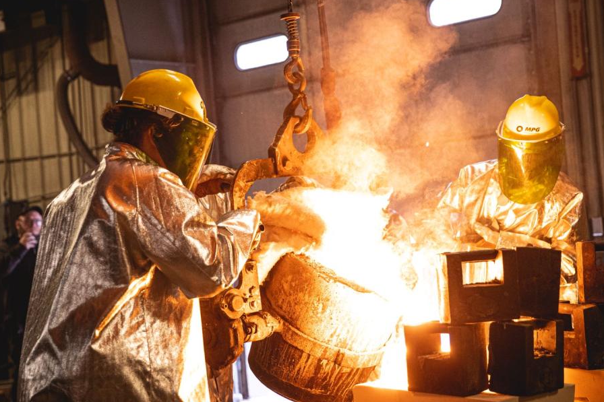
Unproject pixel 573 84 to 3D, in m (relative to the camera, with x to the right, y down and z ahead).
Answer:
(1.88, -0.81, 5.38)

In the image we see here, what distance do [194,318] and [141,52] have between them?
5007 mm

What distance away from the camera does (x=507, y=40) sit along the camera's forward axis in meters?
5.58

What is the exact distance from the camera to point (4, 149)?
9862 mm

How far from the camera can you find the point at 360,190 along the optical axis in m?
3.01

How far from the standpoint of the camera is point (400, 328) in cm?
297

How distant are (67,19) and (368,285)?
6.50 metres

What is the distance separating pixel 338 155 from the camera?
125 inches

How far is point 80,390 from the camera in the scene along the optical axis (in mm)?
2176

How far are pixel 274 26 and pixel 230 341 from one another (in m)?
4.77

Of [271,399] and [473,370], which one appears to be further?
[271,399]

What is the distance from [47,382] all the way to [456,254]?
49.2 inches

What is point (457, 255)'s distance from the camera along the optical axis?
2.36m

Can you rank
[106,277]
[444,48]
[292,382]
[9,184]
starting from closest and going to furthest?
[106,277] → [292,382] → [444,48] → [9,184]

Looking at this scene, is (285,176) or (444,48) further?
(444,48)

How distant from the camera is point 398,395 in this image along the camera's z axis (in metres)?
2.39

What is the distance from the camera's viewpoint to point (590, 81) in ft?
17.5

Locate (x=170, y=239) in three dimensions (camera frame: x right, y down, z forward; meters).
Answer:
(-0.37, 0.11, 2.20)

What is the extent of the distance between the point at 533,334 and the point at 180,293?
3.50ft

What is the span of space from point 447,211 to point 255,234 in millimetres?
2074

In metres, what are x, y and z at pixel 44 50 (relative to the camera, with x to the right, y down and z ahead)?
(-3.10, -1.82, 9.38)

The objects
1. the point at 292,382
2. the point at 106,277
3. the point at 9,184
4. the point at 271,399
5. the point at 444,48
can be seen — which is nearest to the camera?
the point at 106,277
